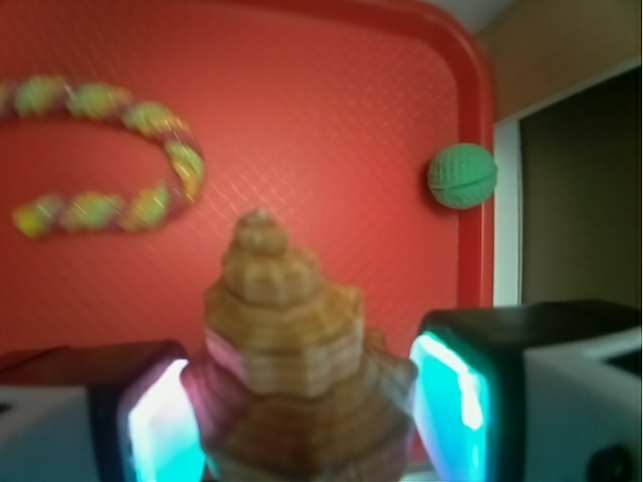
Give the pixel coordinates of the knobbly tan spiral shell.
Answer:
(286, 363)

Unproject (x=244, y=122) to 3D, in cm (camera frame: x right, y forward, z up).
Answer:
(-3.6, 19.8, 7.4)

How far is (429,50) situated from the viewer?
0.739 ft

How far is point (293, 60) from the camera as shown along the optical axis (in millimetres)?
205

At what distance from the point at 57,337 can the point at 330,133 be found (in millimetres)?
199

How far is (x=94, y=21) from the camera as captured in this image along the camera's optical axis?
0.18 metres

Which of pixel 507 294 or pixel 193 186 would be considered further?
pixel 507 294

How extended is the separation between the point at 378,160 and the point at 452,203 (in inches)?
2.13

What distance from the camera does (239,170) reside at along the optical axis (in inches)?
7.74

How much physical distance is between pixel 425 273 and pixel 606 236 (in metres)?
0.11

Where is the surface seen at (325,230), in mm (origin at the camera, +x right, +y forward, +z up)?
(12, 208, 10)

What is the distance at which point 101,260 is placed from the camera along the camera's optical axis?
180mm

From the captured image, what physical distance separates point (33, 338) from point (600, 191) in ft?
1.13

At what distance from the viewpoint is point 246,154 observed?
0.648 ft

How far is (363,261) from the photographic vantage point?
0.21m

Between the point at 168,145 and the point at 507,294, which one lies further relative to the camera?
the point at 507,294

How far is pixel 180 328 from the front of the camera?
18.9 centimetres

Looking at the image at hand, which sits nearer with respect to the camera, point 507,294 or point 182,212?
point 182,212
